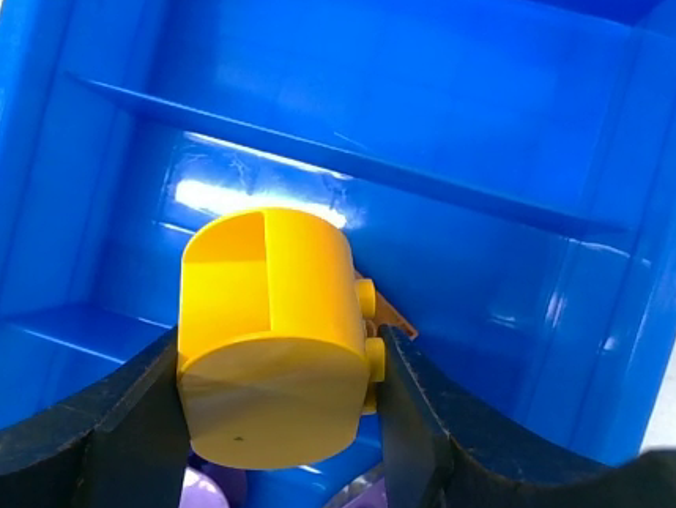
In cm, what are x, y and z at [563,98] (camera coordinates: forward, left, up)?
(23.7, -8.5, 5.8)

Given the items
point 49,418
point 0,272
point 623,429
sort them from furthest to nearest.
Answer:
1. point 0,272
2. point 623,429
3. point 49,418

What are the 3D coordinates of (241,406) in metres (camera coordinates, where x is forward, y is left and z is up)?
(0.125, 0.020, -0.031)

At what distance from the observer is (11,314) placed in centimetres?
19.5

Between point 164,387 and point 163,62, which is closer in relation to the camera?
point 164,387

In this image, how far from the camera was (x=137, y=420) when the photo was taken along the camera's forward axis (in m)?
0.096

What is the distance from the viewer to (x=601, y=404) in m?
0.166

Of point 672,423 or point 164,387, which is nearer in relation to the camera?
point 164,387

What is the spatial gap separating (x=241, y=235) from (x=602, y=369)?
10.9 cm

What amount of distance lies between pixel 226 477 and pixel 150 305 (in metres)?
0.074

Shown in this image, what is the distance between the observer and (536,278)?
23.7cm

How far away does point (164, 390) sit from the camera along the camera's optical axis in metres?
0.114

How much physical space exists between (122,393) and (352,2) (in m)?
0.191

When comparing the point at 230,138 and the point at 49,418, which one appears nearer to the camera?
the point at 49,418

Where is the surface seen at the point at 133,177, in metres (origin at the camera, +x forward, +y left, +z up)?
(0.246, 0.083, 0.031)

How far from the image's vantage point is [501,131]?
0.238 metres

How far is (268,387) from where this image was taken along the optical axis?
121 mm

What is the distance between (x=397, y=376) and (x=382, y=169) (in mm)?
98

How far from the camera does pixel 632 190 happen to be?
18.9 cm

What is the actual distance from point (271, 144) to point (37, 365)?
11.8 cm

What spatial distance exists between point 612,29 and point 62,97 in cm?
19.7

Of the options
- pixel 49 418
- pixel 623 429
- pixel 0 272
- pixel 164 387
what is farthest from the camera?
pixel 0 272

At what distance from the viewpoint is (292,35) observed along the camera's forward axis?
0.796 feet
